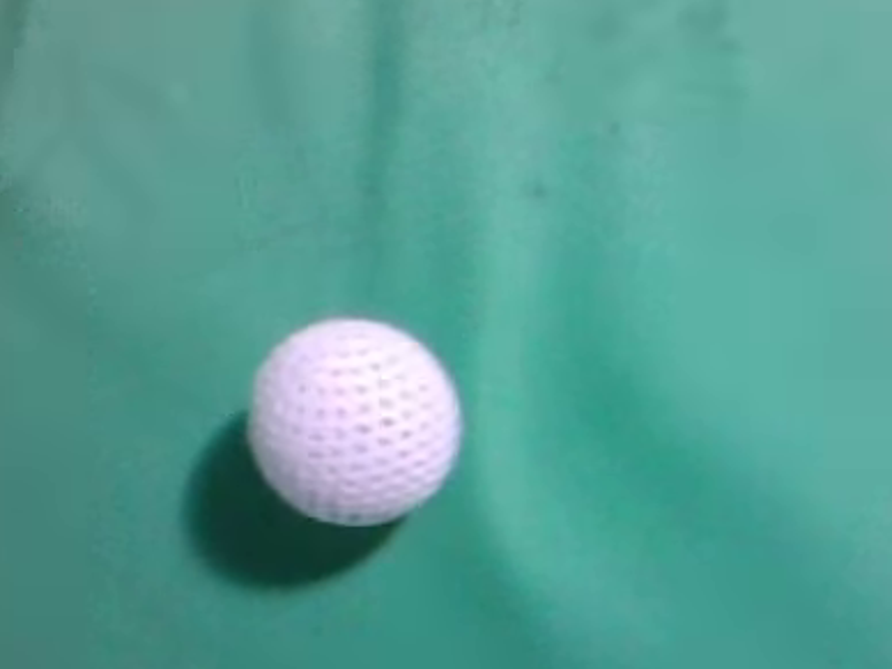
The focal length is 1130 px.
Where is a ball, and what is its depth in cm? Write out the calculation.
Position in the image: (357, 421)
Edge pixels: (249, 421), (460, 421)
Apparent size = 460 - 249 = 211 px
Actual size ~ 4.0 cm
Depth = focal length * actual size / apparent size = 1130 * 4.0 / 211 = 21.4 cm
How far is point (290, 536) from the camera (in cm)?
24.2
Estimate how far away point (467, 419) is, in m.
0.24
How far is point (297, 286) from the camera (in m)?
0.25
